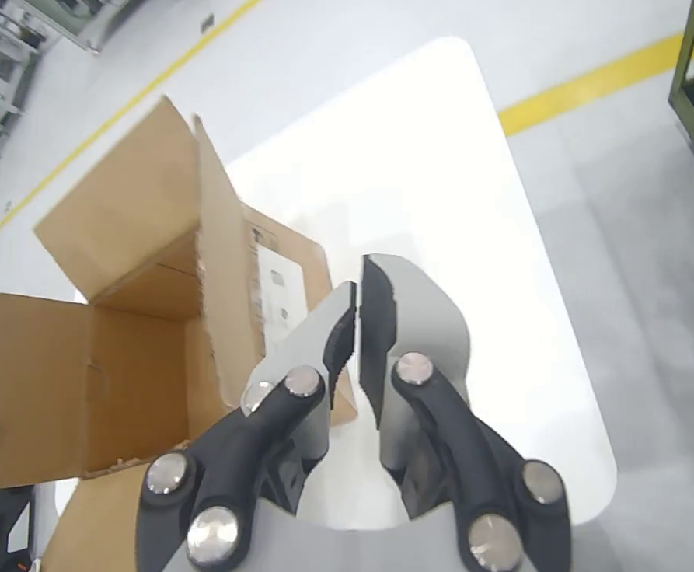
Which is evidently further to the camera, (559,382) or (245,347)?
(559,382)

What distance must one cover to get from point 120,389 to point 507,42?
1.404m

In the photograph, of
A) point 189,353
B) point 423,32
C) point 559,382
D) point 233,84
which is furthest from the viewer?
point 233,84

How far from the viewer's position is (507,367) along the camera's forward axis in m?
0.362

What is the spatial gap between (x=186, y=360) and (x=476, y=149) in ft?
1.784

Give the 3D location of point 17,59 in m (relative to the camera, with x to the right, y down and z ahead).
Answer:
(-3.866, -2.644, 4.165)

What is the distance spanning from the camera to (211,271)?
25.6 centimetres

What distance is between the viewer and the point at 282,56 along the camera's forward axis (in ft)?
5.752

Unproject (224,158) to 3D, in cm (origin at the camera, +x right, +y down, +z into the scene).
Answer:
(-59.8, -61.1, 179.3)

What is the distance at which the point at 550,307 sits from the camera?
13.86 inches

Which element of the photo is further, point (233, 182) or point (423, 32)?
point (423, 32)

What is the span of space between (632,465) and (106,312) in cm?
103.7

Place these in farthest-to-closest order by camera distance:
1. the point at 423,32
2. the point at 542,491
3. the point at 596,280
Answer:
the point at 423,32 → the point at 596,280 → the point at 542,491

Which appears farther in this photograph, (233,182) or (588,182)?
(588,182)

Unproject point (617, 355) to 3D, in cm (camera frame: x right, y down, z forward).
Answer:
(60.7, 15.8, 79.1)

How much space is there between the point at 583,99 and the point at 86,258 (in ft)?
3.970

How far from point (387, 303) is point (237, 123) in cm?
194.4

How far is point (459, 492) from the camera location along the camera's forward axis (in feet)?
0.213

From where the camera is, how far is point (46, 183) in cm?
299.4

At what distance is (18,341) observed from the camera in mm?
455

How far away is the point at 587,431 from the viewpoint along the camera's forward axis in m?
0.313

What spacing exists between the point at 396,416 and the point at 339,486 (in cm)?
39.9

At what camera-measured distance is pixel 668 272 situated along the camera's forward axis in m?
0.773
